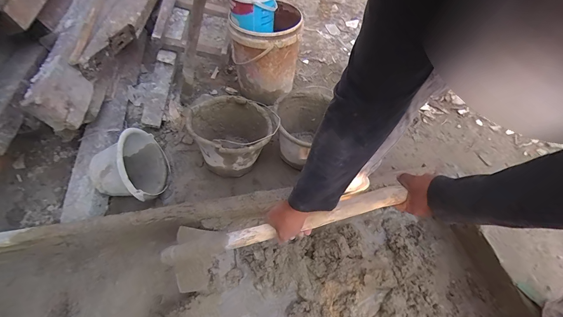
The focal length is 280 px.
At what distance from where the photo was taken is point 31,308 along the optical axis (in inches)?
34.35

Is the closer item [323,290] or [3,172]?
[323,290]

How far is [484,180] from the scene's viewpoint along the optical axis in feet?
1.376

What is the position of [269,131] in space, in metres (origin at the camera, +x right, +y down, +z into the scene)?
(-0.042, -0.096, 0.986)

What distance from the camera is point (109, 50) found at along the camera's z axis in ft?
3.644

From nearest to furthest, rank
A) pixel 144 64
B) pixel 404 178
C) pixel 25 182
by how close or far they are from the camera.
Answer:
pixel 404 178 < pixel 25 182 < pixel 144 64

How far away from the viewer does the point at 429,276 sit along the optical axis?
89.3cm

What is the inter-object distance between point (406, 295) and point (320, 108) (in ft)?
2.453

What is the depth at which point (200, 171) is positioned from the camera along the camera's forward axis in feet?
3.647

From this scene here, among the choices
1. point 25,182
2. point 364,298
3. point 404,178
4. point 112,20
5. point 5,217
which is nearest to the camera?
point 404,178

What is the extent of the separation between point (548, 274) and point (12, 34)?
77.81 inches

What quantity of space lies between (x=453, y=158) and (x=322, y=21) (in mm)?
1209

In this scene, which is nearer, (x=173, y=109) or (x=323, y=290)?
(x=323, y=290)

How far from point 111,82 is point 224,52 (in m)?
0.521

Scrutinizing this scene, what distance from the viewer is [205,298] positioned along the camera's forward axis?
785 millimetres

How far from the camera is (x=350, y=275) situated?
796mm

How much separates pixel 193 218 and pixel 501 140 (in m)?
1.345

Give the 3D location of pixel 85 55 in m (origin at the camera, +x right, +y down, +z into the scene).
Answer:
(-0.727, -0.383, 1.020)

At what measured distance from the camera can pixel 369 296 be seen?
792 millimetres

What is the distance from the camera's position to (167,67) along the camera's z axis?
4.285ft

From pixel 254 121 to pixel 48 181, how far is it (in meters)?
0.838

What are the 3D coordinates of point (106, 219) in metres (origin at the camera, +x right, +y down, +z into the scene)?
(-0.549, 0.193, 0.857)

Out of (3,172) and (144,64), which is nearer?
(3,172)
